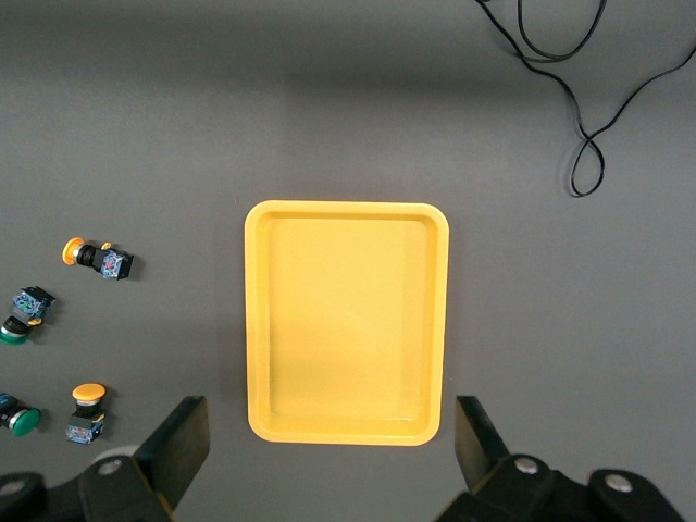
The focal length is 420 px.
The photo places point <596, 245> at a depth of 0.57 m.
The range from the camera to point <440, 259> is 0.55 m.
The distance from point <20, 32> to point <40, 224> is 0.25 m.
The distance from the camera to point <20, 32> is 0.56 m.
